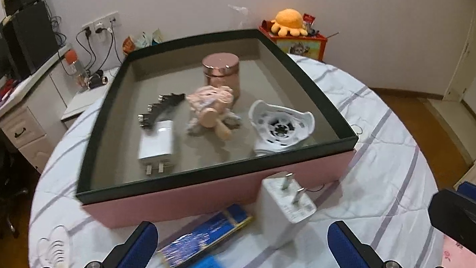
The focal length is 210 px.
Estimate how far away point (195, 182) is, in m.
0.140
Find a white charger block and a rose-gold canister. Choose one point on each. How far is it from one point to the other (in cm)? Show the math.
White charger block: pixel (285, 206), depth: about 13.0 cm
Rose-gold canister: pixel (220, 68), depth: about 21.9 cm
Gap in the image plane: about 14.8 cm
Depth gap = 21.9 - 13.0 = 8.9 cm
Straight-line distance = sqrt(gap in the image plane^2 + depth gap^2) = sqrt(14.8^2 + 8.9^2) = 17.3 cm
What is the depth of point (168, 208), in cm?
15.5
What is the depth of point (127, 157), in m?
0.212
